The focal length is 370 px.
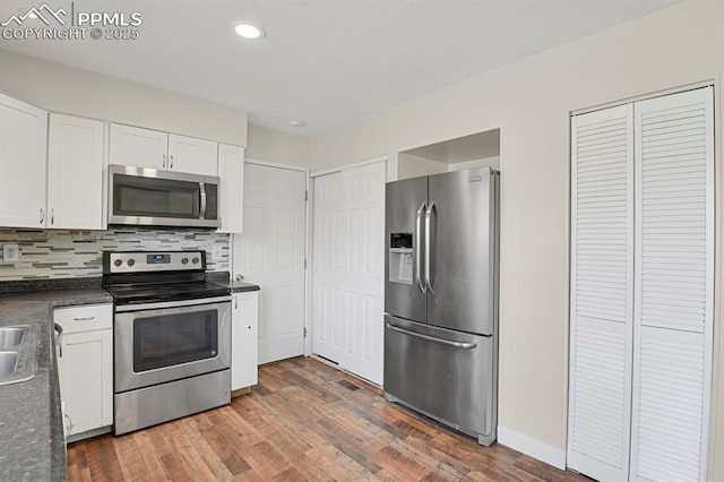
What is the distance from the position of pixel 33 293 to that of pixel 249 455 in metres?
1.84

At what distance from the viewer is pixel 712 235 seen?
67.7 inches

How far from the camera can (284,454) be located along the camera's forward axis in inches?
91.0

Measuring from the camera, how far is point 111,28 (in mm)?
2082

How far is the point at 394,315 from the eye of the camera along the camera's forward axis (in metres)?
3.01

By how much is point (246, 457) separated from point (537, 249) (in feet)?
7.18

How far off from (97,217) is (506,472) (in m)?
3.12

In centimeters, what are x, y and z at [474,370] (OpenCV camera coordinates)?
(74, 85, 245)

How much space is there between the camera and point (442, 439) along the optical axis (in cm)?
250

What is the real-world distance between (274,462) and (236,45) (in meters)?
2.50

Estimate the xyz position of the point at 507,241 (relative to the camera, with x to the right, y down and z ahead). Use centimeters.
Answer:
(95, 0, 243)

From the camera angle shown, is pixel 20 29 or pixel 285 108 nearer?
pixel 20 29

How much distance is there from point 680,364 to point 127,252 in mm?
3593

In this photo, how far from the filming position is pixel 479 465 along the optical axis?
2.21 meters

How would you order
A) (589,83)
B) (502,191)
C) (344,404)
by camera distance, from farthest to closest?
(344,404) > (502,191) > (589,83)

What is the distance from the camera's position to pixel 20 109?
2232mm

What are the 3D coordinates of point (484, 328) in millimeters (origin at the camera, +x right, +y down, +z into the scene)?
(798, 570, 2424)

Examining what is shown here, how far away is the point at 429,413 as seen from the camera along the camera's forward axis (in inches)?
106

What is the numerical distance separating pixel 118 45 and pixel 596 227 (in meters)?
2.99

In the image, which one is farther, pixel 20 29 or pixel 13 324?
pixel 20 29

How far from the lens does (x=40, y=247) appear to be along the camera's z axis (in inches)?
104

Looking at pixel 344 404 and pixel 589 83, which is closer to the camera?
pixel 589 83

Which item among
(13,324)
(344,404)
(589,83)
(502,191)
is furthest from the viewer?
(344,404)
